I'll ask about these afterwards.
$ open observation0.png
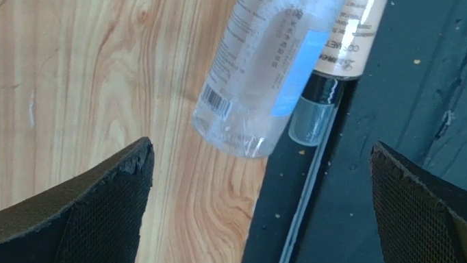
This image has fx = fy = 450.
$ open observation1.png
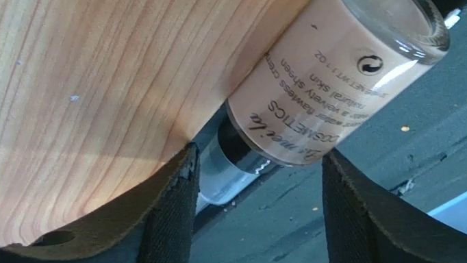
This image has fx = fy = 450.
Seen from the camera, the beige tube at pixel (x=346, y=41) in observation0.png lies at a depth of 20 centimeters.
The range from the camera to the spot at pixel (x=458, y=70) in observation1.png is 13 centimeters.
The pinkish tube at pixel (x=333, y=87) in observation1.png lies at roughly 10 centimeters from the camera.
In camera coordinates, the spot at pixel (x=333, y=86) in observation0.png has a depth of 22 centimeters.
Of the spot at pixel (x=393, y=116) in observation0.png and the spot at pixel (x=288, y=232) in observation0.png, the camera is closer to the spot at pixel (x=393, y=116) in observation0.png.
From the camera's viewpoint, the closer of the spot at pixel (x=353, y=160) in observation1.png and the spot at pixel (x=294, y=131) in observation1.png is the spot at pixel (x=294, y=131) in observation1.png.
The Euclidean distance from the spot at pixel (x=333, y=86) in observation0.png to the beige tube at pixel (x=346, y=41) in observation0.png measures 3 centimeters.
